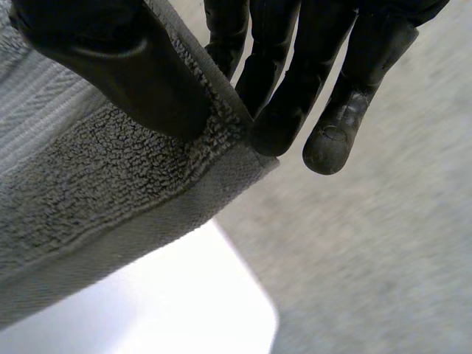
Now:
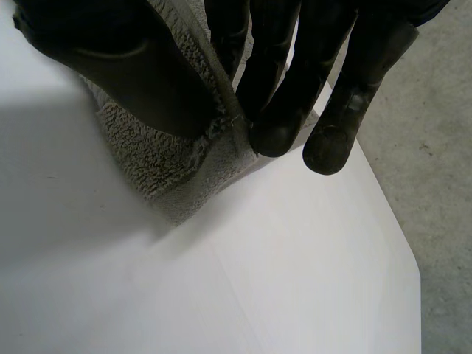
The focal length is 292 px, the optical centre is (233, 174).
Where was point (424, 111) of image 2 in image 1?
[252, 192]
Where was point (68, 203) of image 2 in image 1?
out of view
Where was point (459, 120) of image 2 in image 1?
[275, 196]
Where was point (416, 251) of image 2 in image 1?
[274, 301]
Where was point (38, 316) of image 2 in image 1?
out of view
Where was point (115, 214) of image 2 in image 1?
out of view
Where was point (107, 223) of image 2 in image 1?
out of view
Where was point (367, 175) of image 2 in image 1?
[219, 248]
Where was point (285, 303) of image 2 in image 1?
out of view
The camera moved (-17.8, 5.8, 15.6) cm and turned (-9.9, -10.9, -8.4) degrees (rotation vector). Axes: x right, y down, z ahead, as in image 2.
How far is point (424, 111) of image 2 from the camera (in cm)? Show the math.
Same point in image 1: (252, 192)
Lens distortion: small
With the camera's turn undone = (252, 192) rotated by (9.9, 10.9, 8.4) degrees = (310, 148)
Shift in x = 310 − 424 = -114 px
Pixels from centre = 310 − 233 = 77 px
Depth = (focal length × move right − pixels from centre × move ahead) ÷ shift = (292 × (-17.8) − 77 × 15.6) ÷ (-114) = (-5197.6 − 1201.2) ÷ (-114) = -6398.8 ÷ (-114) = 56.1 cm
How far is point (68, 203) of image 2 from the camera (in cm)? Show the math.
Same point in image 1: out of view, so can't triangulate
Depth by eye ≈ 12.2 cm
